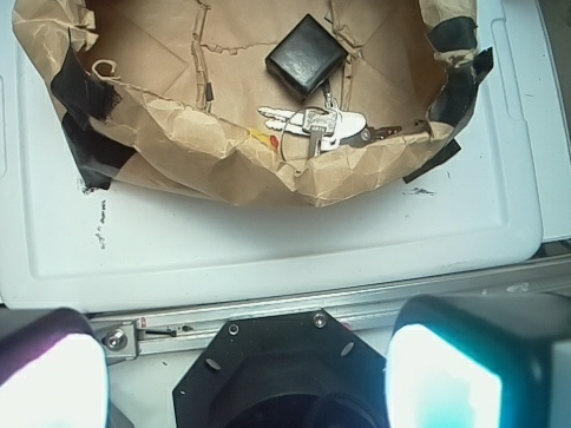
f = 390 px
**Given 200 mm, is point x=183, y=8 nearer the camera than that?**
No.

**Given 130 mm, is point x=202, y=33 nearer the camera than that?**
No.

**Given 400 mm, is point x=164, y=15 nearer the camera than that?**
Yes.

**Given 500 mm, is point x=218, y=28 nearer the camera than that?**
Yes.

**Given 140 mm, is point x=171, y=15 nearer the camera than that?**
No.

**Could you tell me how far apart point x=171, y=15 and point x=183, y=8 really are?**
Around 1.1 cm.

